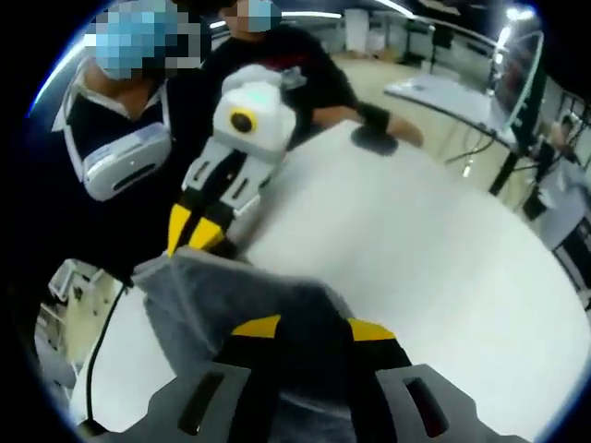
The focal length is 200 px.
The spot at (384,191) has a depth from the camera of twenty-eight centimetres.
The spot at (255,264) has a depth from the camera of twenty-four centimetres.
The spot at (209,145) has a depth from the camera of eighteen centimetres.
The spot at (263,181) has a depth from the camera of eighteen centimetres.
The spot at (159,333) has a depth from the camera of eighteen centimetres.
